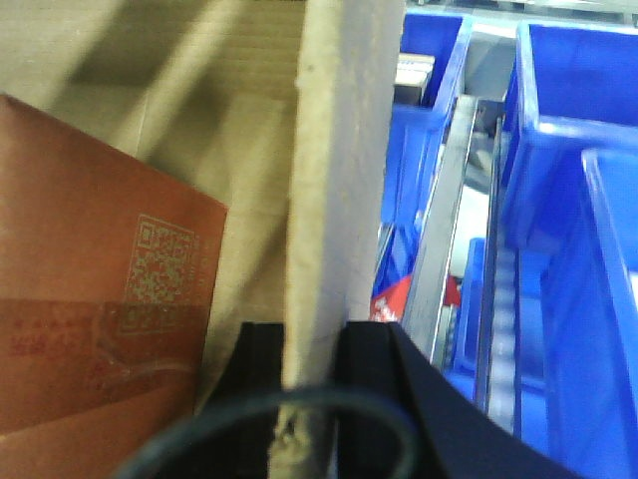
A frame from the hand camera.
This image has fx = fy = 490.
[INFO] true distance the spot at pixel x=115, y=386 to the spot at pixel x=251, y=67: 18.5 centimeters
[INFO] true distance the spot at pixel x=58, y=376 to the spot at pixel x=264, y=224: 13.7 centimeters
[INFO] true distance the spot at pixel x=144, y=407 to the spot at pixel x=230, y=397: 13.5 centimeters
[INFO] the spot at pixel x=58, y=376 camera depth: 15.2 centimeters
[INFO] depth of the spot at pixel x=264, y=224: 27.1 centimeters
